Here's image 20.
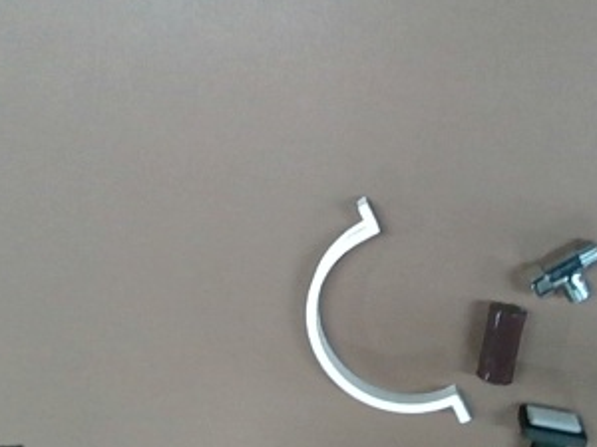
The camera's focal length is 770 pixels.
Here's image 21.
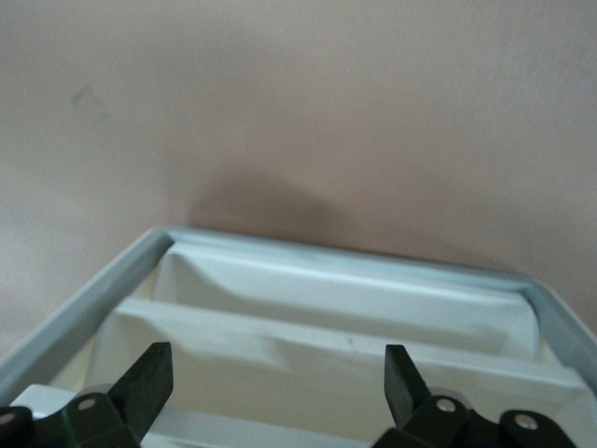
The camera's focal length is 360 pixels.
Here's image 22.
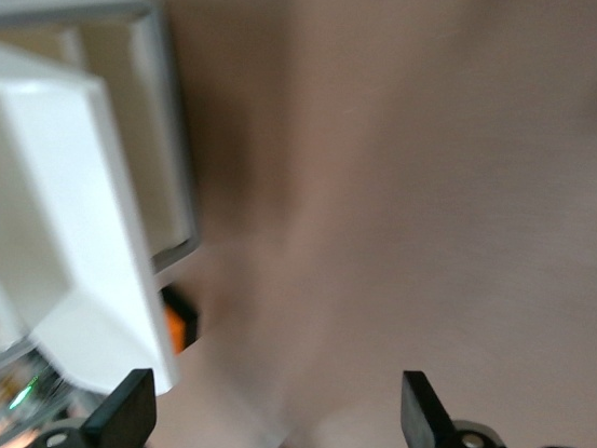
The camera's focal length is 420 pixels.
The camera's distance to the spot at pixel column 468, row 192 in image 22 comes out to 11in.
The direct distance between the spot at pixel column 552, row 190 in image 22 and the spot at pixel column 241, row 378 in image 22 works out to 20in.
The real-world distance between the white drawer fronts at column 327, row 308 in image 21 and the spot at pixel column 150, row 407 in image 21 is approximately 6in.
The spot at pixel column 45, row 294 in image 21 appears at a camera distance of 13in.
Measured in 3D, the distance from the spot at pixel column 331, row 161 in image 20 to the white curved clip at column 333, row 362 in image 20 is 6in.
